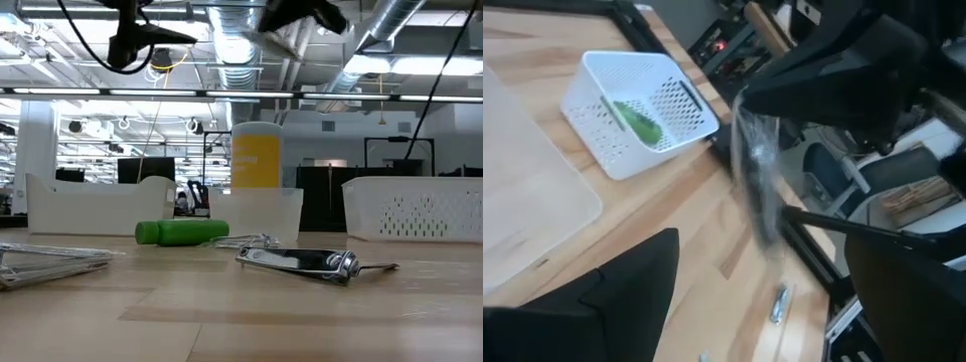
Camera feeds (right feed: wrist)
### How far apart sideways are the gripper tips and the perforated white basket at pixel (595, 127), and in what direction?
7.3 in left

### Does the TCP fall short of the perforated white basket at pixel (595, 127) after 8.7 in along its heading?
Yes

